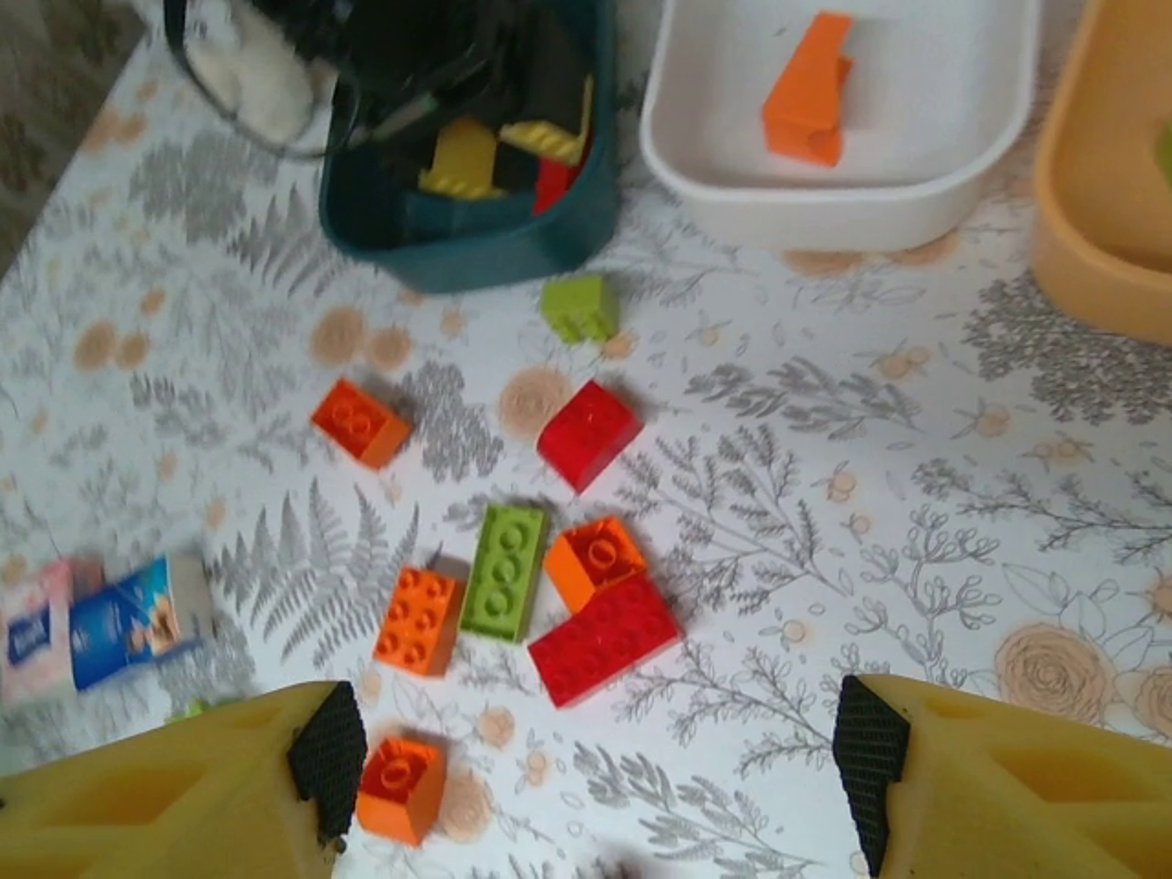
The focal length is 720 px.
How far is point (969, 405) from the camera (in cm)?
31.3
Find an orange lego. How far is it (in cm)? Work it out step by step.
Pixel: (348, 416)
Opposite edges: (324, 398), (396, 452)
Size in pixels = √((396 − 324)² + (452 − 398)²) = 90 px
Real size ≈ 5.2 cm
Distance = focal length × real size / size in pixels = 720 × 5.2 / 90 = 41.6 cm
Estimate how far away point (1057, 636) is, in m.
0.277
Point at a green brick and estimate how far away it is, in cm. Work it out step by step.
Pixel: (506, 566)
Opposite edges: (490, 637), (519, 508)
Size in pixels = √((519 − 490)² + (637 − 508)²) = 132 px
Real size ≈ 6.3 cm
Distance = focal length × real size / size in pixels = 720 × 6.3 / 132 = 34.4 cm
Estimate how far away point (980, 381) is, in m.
0.315
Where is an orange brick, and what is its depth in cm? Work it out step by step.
Pixel: (416, 640)
Opposite edges: (407, 668), (438, 576)
Size in pixels = √((438 − 407)² + (668 − 576)²) = 97 px
Real size ≈ 4.5 cm
Distance = focal length × real size / size in pixels = 720 × 4.5 / 97 = 33.4 cm
